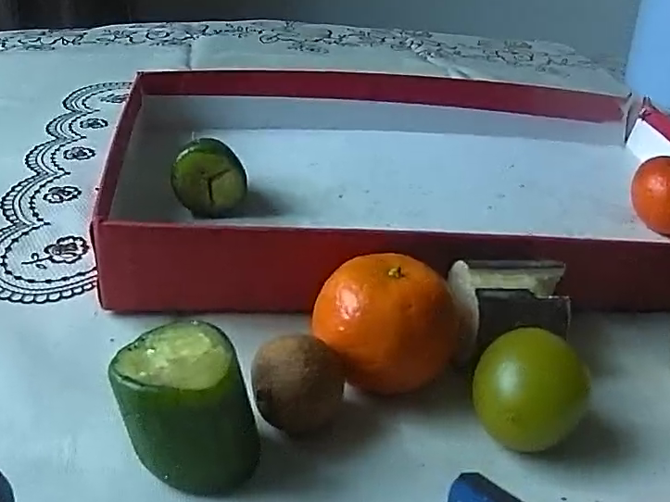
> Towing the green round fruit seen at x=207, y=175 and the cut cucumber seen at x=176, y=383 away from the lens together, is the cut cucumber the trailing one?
yes
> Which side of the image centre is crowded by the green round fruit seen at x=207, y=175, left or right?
left
